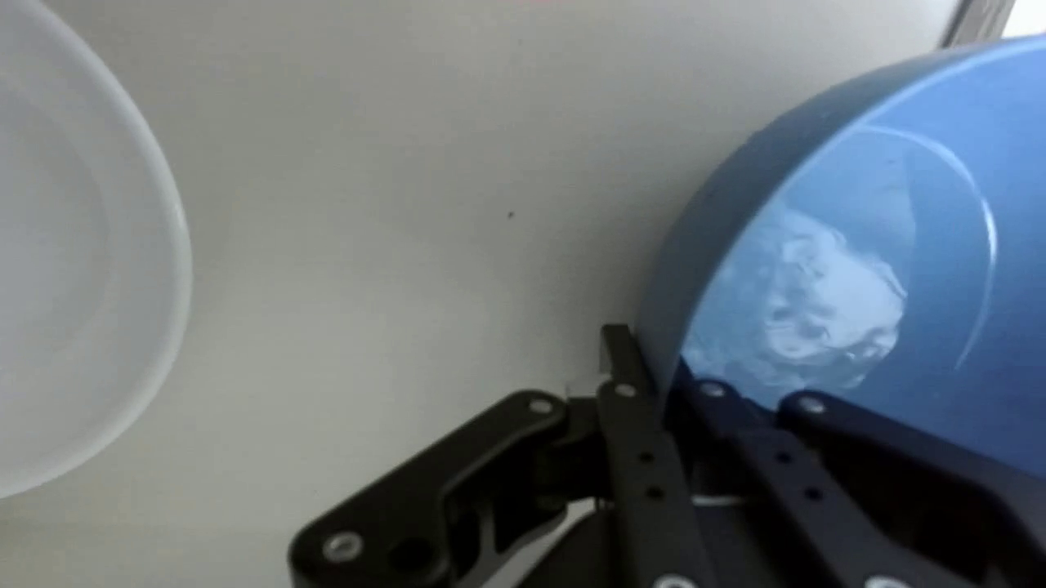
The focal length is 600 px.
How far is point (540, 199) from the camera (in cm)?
18.8
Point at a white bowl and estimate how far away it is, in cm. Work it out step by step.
Location: (175, 245)
Opposite edges: (96, 55), (96, 454)
Size in the image = 454 - 55 = 399 px
Physical size ≈ 9.9 cm
Depth = focal length × physical size / size in the image = 600 × 9.9 / 399 = 14.9 cm
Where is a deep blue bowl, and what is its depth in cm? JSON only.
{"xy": [1013, 212], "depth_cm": 18.2}
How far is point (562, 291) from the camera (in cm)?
20.0
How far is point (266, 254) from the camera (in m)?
0.177
